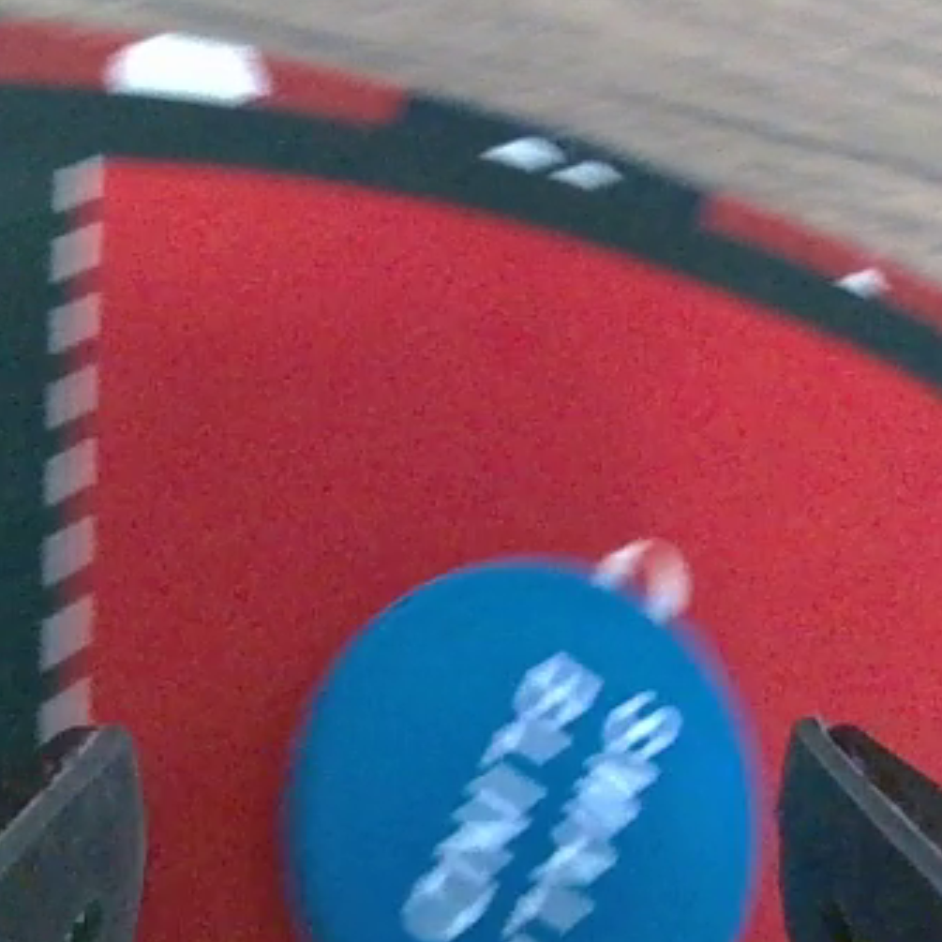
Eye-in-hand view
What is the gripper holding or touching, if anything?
Nothing, as far as can be seen
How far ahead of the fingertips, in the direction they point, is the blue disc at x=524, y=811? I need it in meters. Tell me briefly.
Close to 0.008 m.
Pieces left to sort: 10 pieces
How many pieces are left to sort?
There are 10 pieces left to sort.
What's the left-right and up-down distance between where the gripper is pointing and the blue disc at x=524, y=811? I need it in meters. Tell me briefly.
You'd go 0.006 m to the right and 0.011 m down.
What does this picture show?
A round blue object with blurry white lettering sits between two dark gripper fingers, over a red and black surface with white markings and a curved edge.
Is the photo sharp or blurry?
Blurry and grainy
